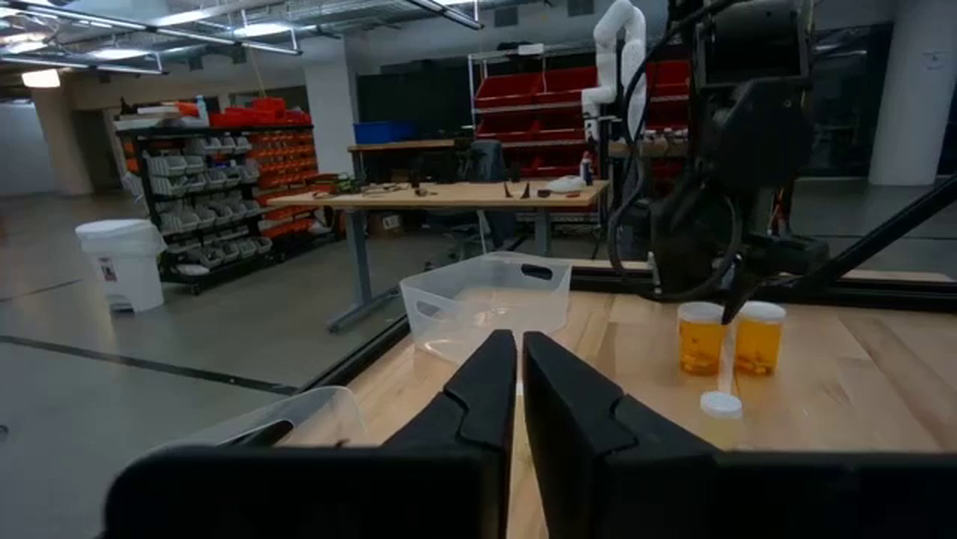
Prompt: Ignoring left-right and up-down, how far ahead of the fingers along the tool axis is the loose white cap @ (722, 403)?
Response: approximately 28.2 cm

Prompt: Relative to the gripper, how far over to the left or right is the loose white cap @ (722, 403)?
Response: 21.1 cm right

